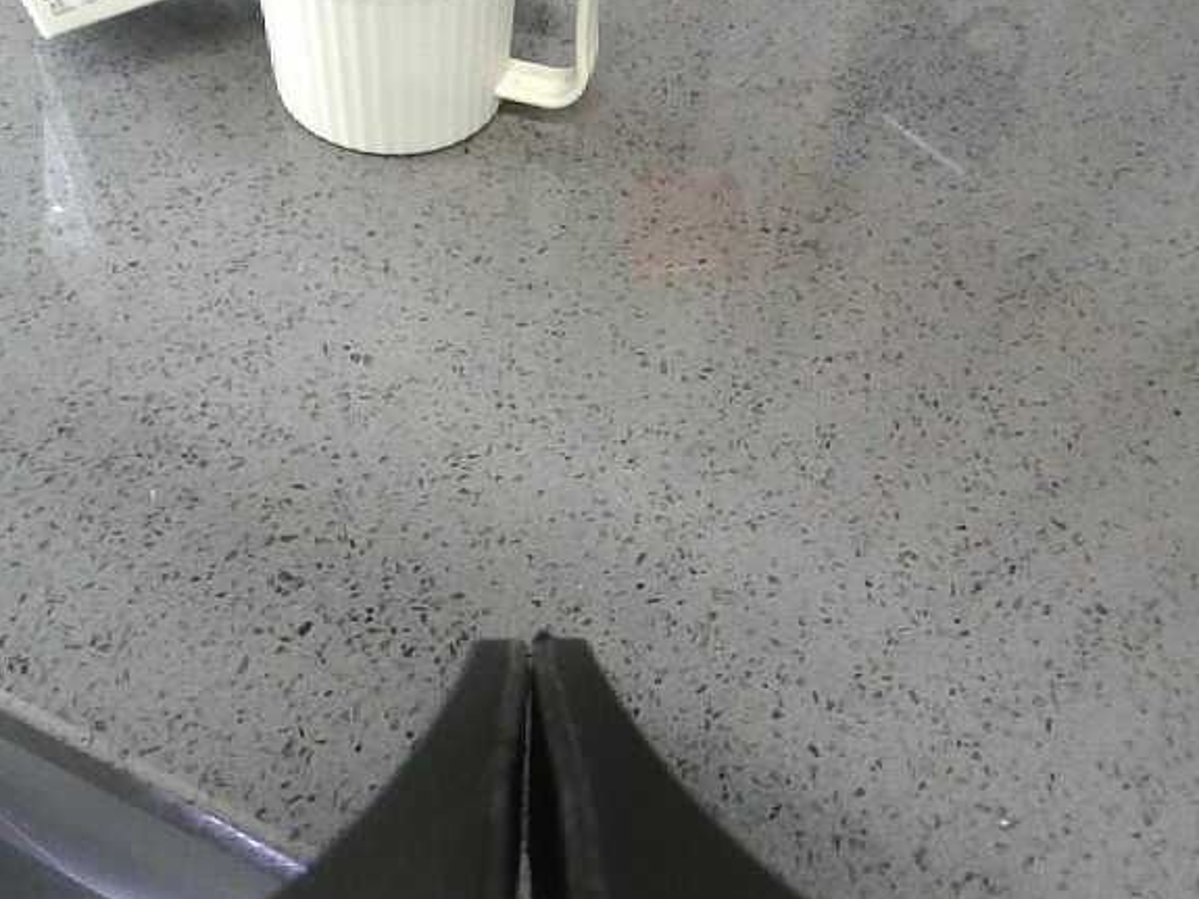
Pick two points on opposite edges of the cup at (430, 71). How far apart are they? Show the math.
True size ≈ 9.8 cm
Edge pixels: (274, 71), (591, 71)
Size in the image = 591 - 274 = 317 px
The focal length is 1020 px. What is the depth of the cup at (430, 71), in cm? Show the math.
Depth = focal length * true size / size in the image = 1020 * 9.8 / 317 = 31.5 cm
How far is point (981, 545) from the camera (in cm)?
25.9
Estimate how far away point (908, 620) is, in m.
0.245
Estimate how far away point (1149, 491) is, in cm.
27.4
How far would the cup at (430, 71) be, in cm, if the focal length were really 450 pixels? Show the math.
Depth = focal length * true size / size in the image = 450 * 9.8 / 317 = 13.9 cm
